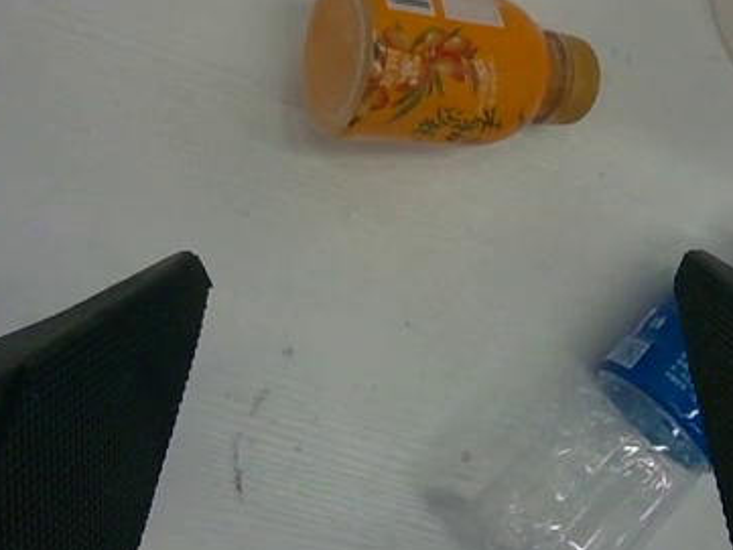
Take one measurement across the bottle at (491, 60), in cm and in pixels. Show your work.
Real size ≈ 12.0 cm
Opposite edges: (305, 49), (597, 67)
Size in the image = √((597 - 305)² + (67 - 49)²) = 293 px
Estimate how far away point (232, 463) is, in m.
0.315
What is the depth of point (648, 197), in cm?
38.5
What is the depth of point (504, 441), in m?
0.354
